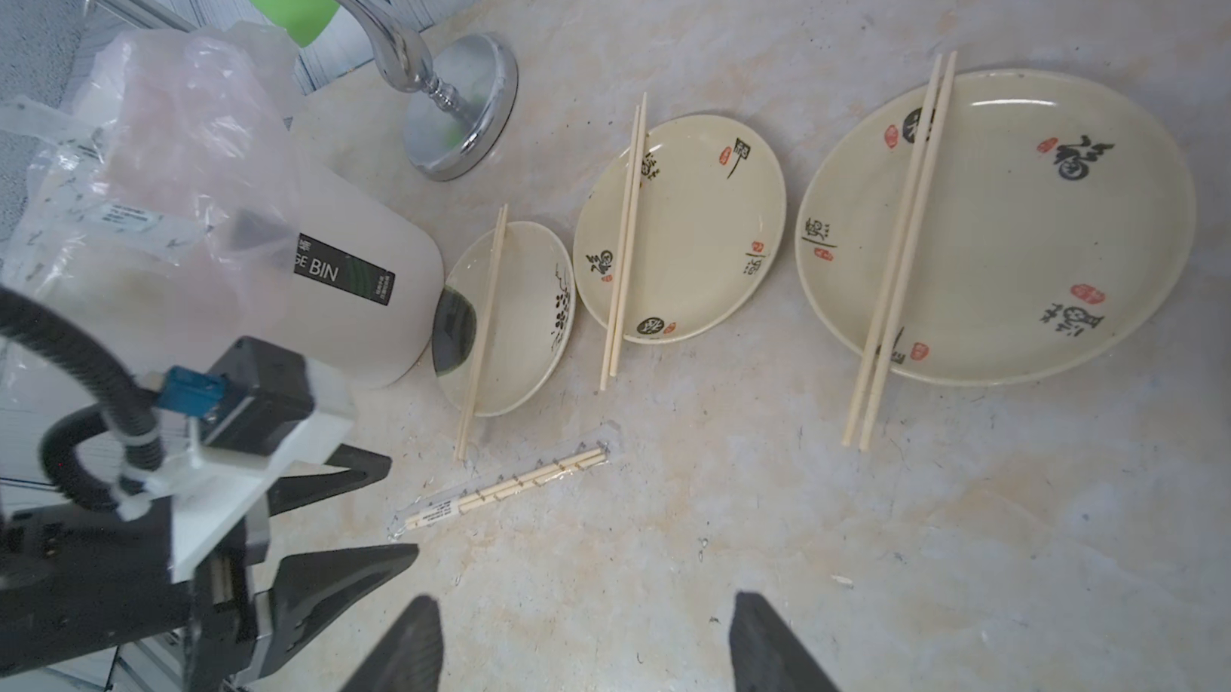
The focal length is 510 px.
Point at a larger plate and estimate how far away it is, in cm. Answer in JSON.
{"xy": [1009, 274], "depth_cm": 23.8}
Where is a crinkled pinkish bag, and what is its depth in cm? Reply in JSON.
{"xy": [173, 149], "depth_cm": 27.0}
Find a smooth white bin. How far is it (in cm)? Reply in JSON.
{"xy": [384, 345], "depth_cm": 42.8}
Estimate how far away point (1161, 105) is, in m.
0.226
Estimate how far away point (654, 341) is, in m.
0.318
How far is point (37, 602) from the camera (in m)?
0.177
